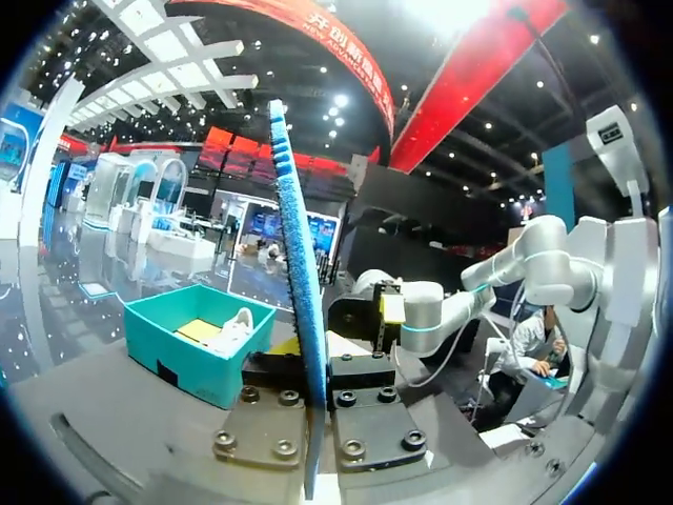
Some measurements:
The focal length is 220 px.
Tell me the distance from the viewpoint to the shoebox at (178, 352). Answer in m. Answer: 0.332
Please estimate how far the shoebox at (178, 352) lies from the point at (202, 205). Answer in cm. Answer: 697.7
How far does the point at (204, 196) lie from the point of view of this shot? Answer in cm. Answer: 607.6
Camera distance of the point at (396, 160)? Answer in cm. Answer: 526.3
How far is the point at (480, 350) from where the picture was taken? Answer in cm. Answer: 254.9
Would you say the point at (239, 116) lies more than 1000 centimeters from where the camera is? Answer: no
